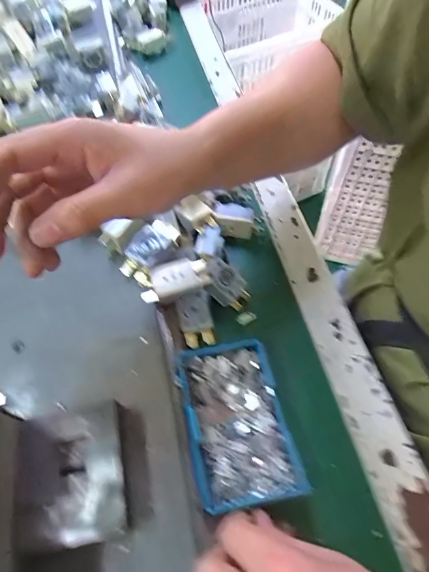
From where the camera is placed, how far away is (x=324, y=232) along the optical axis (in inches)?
43.64

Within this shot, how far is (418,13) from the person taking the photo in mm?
243

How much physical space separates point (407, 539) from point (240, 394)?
0.144m

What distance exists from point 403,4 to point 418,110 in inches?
2.83

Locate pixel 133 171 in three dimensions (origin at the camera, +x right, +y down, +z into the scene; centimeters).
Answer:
(-4.4, -6.2, 19.9)

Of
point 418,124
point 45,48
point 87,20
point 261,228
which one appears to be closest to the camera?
point 418,124

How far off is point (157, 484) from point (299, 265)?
0.246 m

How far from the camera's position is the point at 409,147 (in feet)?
1.047

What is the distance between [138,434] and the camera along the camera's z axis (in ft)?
0.840

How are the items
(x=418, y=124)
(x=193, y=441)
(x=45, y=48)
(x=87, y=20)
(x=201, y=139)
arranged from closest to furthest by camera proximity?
(x=201, y=139) < (x=193, y=441) < (x=418, y=124) < (x=45, y=48) < (x=87, y=20)

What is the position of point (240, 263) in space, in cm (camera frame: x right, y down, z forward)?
(2.5, -2.2, 37.5)

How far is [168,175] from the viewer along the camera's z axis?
215 millimetres

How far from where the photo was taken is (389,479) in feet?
0.880

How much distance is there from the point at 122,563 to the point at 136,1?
0.809 m

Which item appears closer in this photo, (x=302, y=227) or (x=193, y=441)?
(x=193, y=441)

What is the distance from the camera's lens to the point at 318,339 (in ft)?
1.073

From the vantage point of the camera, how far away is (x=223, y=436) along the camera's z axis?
280 mm

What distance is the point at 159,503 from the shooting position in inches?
9.17

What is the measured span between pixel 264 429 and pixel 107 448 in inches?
4.69

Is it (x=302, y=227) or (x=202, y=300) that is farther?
(x=302, y=227)

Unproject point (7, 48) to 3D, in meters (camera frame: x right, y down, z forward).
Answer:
(-0.259, -0.295, 0.451)

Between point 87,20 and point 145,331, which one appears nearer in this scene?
point 145,331

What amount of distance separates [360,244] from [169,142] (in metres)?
1.022
